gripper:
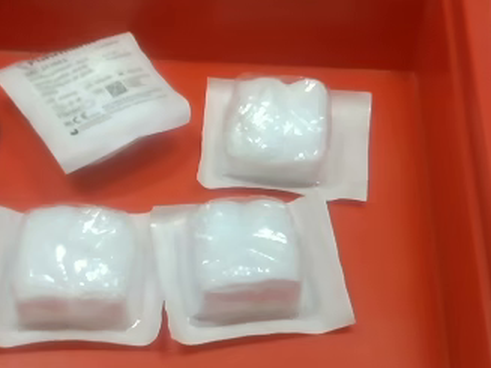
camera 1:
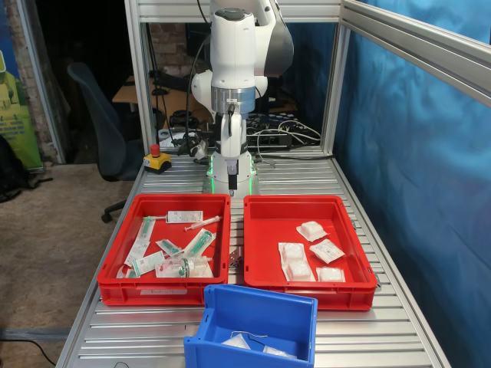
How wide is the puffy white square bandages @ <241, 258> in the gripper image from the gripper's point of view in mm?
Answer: 46 millimetres
